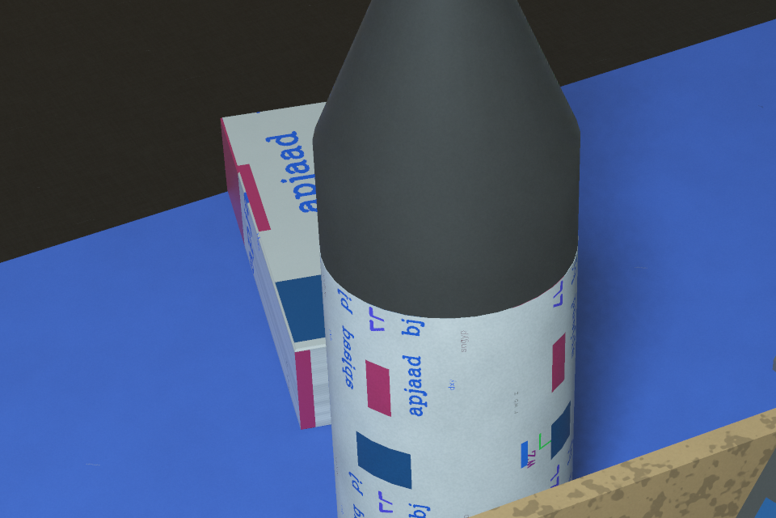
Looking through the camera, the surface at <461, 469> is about 58.7 cm away.
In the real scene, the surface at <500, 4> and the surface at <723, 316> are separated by 30.0 cm, point to point.
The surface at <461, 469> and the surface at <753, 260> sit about 27.9 cm from each other.
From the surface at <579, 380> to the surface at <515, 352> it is 20.4 cm.
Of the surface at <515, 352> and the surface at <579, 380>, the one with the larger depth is the surface at <579, 380>.
